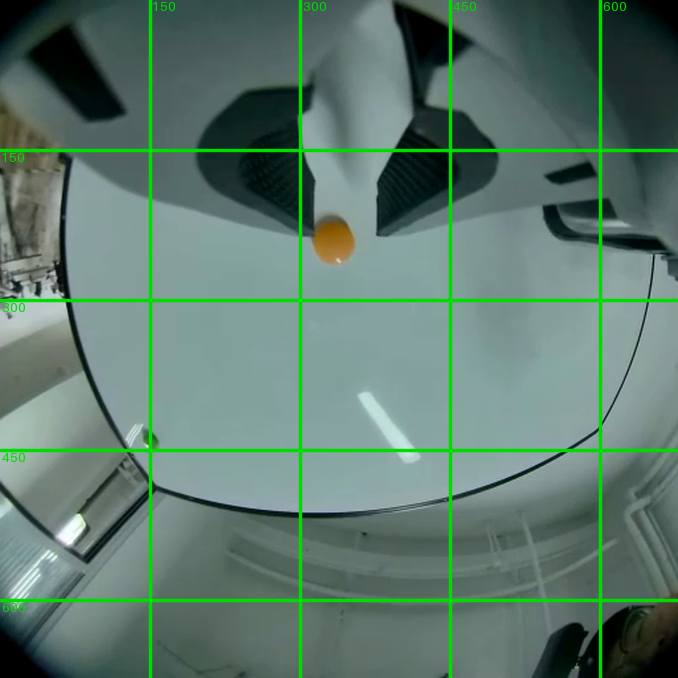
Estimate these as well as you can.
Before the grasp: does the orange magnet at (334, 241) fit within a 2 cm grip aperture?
No.
